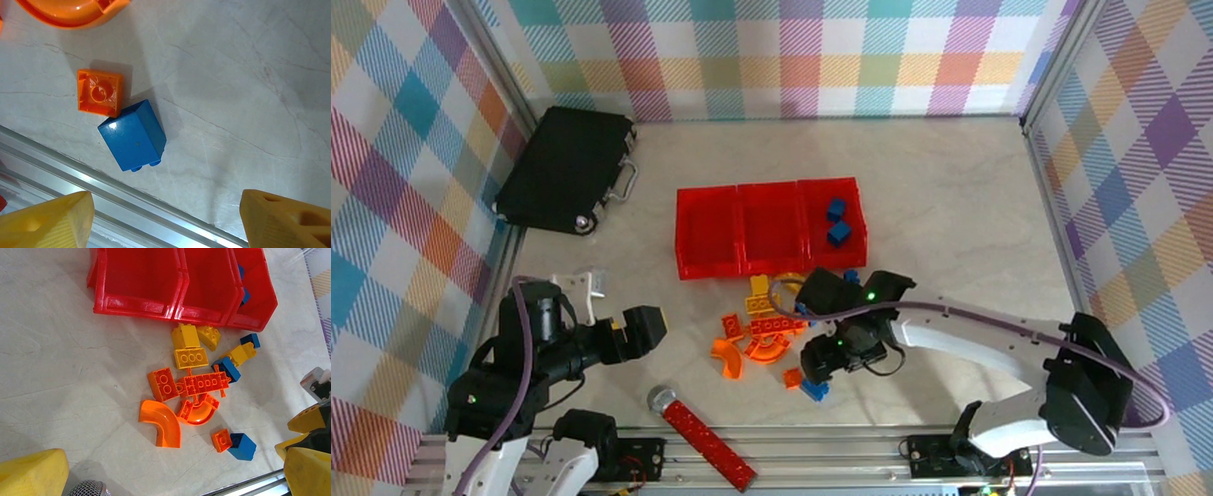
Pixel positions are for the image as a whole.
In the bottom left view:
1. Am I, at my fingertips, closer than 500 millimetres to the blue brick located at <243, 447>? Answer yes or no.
Yes.
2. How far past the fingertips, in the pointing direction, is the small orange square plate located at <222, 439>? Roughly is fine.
~225 millimetres.
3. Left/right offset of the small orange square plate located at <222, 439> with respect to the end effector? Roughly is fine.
Right by 85 millimetres.
